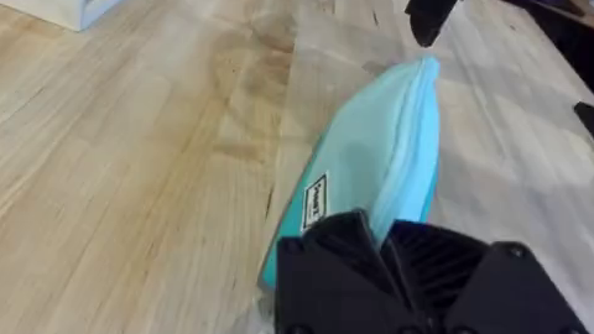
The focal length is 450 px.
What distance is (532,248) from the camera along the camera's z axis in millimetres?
359

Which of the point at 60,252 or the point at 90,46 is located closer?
the point at 60,252

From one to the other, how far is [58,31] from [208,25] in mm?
142

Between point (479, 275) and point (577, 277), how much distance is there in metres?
0.284

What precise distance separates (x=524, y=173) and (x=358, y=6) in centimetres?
31.4

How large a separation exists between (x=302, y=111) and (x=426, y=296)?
27.4 centimetres

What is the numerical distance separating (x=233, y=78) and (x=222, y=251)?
0.186 metres

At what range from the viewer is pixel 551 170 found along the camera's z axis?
1.548 ft

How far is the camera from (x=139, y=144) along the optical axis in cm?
29.8

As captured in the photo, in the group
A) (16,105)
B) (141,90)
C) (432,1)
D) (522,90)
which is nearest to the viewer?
(16,105)

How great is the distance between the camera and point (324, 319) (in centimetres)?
11.0

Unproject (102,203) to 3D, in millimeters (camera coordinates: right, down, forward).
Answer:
(-113, 21, 253)

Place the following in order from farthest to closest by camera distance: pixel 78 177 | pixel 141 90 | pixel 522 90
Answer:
pixel 522 90
pixel 141 90
pixel 78 177

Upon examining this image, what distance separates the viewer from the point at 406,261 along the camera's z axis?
0.469 ft

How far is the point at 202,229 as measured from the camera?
10.37 inches

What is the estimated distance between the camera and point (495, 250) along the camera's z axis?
134mm

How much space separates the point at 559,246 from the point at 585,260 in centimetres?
2.2

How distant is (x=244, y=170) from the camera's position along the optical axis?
1.024ft

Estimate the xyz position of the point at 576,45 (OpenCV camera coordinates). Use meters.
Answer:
(0.969, -0.423, 1.650)

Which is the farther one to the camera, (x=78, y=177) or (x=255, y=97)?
(x=255, y=97)

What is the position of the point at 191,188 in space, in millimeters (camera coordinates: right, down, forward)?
(-68, 14, 284)

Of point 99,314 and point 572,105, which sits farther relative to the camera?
point 572,105

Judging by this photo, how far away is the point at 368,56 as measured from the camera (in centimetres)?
50.4
